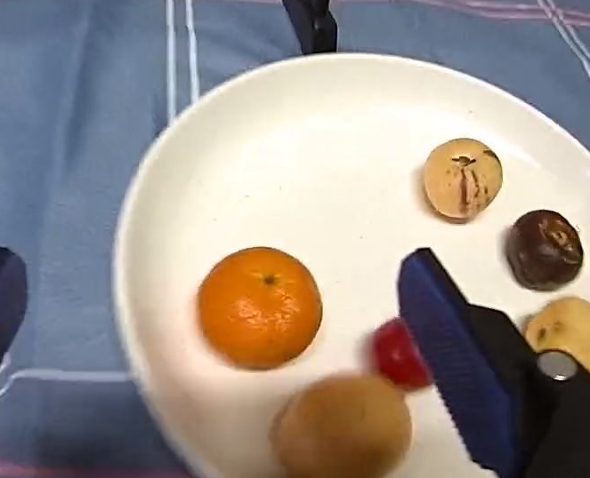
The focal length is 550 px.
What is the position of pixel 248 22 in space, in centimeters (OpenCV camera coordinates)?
(-2.9, -14.4, 34.4)

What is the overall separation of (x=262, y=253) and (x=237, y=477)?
80 mm

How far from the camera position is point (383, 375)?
201 millimetres

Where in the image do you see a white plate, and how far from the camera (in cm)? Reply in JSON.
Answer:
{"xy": [299, 128], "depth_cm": 27.1}

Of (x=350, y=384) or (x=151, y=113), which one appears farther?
(x=151, y=113)

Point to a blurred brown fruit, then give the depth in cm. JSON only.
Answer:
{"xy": [341, 433], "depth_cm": 16.9}

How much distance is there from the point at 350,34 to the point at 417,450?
0.866 ft

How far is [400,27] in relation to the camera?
0.358 metres

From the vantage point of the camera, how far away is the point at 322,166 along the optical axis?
0.883 ft

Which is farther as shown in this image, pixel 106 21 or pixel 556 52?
pixel 556 52

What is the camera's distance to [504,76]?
1.127ft

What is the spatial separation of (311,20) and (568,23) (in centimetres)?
23.8

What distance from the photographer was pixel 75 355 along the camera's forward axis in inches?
7.62

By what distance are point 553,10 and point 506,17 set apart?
63 mm

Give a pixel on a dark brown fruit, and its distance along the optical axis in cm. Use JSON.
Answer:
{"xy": [545, 248], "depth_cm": 24.1}

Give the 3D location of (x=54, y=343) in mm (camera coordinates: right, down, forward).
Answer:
(-89, 44, 194)

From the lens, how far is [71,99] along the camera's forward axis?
25.6cm

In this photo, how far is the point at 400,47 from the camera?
0.344 meters

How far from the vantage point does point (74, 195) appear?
227 mm

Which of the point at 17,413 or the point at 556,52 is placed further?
the point at 556,52

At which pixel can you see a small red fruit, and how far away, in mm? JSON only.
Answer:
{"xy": [397, 352], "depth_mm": 196}
